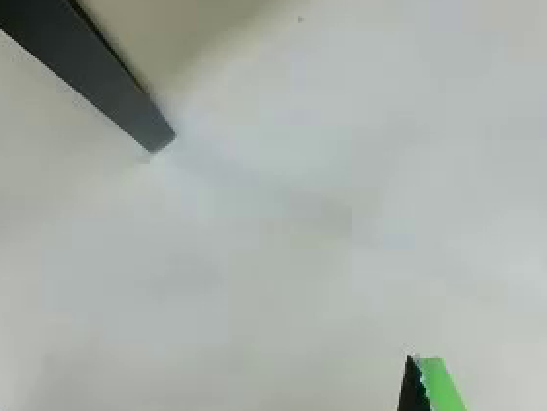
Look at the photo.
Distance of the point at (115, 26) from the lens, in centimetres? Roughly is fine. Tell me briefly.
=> That's 25 centimeters.
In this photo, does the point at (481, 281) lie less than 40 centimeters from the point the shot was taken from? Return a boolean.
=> true
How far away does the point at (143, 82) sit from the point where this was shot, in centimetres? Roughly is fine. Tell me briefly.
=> Maybe 24 centimeters.
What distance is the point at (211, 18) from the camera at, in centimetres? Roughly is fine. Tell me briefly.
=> 25 centimeters from the camera.
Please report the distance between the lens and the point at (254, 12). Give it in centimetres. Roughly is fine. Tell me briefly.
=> The depth is 25 centimeters.
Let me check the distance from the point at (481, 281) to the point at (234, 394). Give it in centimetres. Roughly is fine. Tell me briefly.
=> That's roughly 9 centimeters.
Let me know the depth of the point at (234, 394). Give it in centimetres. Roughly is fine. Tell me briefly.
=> Estimated at 24 centimeters.
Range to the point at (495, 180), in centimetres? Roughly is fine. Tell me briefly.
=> Around 24 centimeters.
